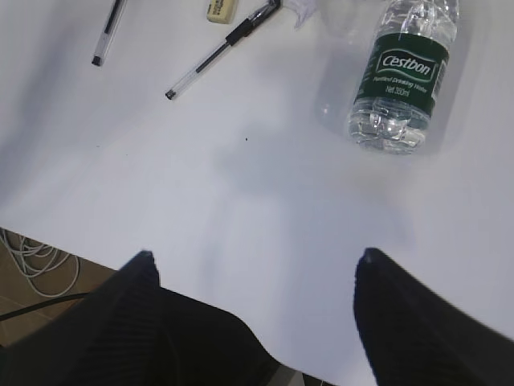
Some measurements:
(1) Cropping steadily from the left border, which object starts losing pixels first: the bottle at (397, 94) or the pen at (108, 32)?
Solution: the pen
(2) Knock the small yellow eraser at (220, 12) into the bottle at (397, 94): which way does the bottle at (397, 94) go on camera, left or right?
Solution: right
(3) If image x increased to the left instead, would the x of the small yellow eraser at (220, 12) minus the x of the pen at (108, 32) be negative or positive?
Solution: negative
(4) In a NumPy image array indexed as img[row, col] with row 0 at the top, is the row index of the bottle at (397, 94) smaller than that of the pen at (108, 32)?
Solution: no
